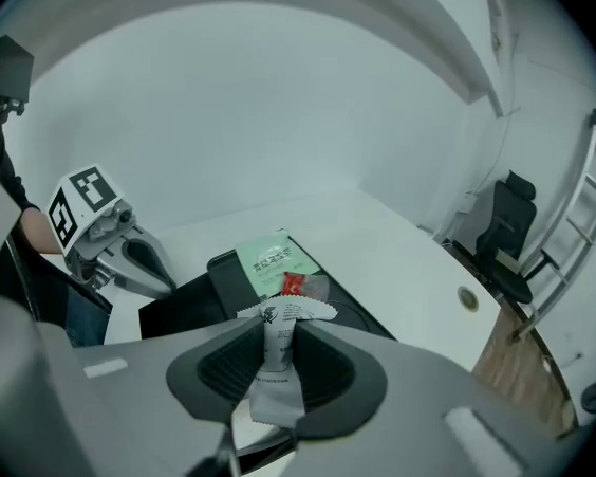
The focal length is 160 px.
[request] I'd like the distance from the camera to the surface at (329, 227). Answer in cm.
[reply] 41.6
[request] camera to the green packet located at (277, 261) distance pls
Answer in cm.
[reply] 22.3
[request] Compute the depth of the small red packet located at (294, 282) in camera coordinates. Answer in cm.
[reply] 19.1
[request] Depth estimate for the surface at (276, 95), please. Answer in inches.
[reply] 12.5
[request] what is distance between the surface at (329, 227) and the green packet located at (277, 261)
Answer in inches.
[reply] 9.1
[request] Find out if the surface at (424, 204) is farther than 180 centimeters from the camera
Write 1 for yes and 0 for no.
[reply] 0
